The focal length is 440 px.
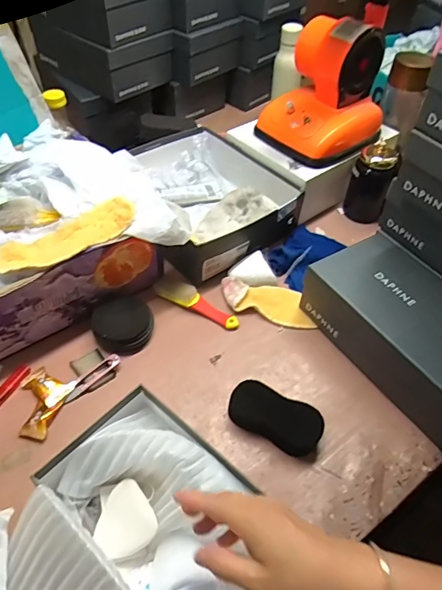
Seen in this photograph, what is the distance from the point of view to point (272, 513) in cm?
35.2

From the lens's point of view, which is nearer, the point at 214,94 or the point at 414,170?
the point at 414,170

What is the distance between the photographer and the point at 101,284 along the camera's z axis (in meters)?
0.69

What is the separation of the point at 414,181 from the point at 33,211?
0.56m

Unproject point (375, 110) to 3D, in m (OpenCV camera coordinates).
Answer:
(0.306, -0.365, 0.877)

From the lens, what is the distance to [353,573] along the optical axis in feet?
1.07

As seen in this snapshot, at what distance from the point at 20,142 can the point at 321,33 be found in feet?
1.83

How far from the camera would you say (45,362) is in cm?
66.0

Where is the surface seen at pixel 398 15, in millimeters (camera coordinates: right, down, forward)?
(497, -784, 1245)

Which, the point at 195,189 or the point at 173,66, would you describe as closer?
the point at 195,189

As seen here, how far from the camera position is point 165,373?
0.67 m

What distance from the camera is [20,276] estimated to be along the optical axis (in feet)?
2.01

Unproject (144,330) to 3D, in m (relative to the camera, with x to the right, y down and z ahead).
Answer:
(-0.118, 0.055, 0.682)

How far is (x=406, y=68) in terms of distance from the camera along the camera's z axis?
853 mm

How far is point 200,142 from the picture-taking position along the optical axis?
947 millimetres

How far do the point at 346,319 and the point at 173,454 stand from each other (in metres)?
0.32

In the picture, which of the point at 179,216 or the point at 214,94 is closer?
the point at 179,216

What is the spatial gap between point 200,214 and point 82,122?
359mm

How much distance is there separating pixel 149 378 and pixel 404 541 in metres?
0.50

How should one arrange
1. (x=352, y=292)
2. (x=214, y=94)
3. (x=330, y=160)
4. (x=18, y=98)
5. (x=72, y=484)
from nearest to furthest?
(x=72, y=484), (x=352, y=292), (x=18, y=98), (x=330, y=160), (x=214, y=94)

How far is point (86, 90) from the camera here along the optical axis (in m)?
1.00

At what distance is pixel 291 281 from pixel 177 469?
40.3cm

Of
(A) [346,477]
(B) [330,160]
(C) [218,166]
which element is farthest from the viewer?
(C) [218,166]
